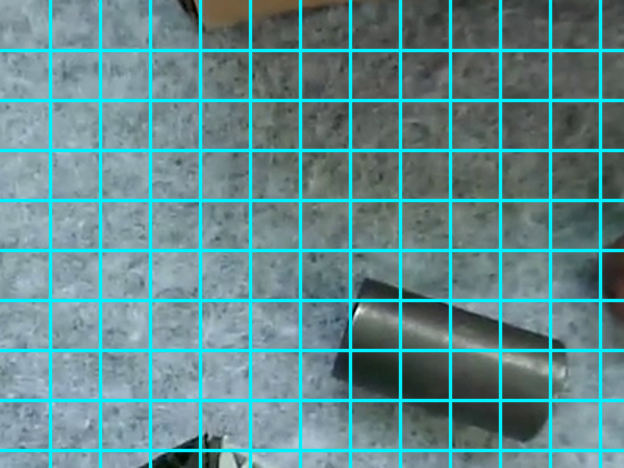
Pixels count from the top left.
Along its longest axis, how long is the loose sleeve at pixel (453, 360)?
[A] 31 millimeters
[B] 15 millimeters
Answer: [A] 31 millimeters
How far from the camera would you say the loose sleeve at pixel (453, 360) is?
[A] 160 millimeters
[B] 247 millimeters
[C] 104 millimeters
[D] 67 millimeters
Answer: [C] 104 millimeters
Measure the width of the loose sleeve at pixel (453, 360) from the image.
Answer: 16 millimeters.
